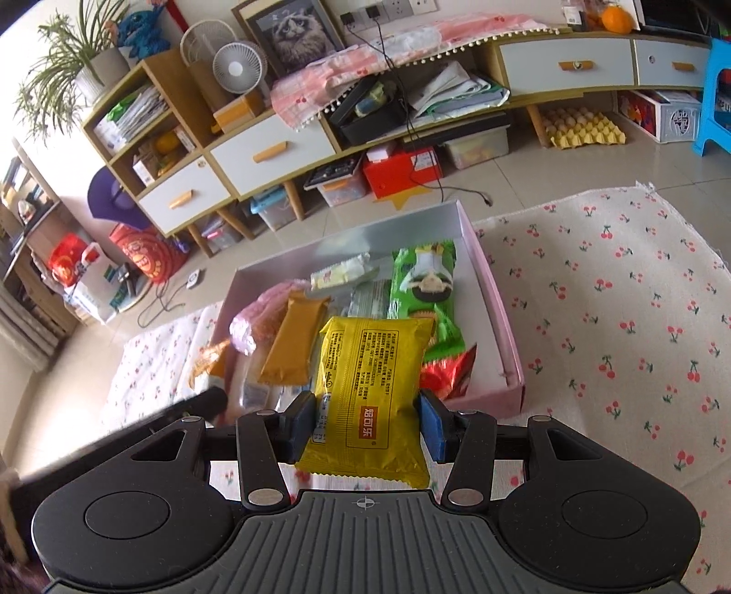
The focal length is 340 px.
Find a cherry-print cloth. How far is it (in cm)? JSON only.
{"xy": [615, 294], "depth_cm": 22.3}
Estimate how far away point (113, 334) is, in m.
1.37
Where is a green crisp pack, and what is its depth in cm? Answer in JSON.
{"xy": [422, 283], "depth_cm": 24.8}
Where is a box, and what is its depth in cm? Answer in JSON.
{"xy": [478, 304], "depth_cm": 27.1}
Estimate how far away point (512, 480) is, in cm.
18.0
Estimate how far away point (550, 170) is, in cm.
83.6
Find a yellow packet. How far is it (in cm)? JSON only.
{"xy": [366, 430], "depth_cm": 12.7}
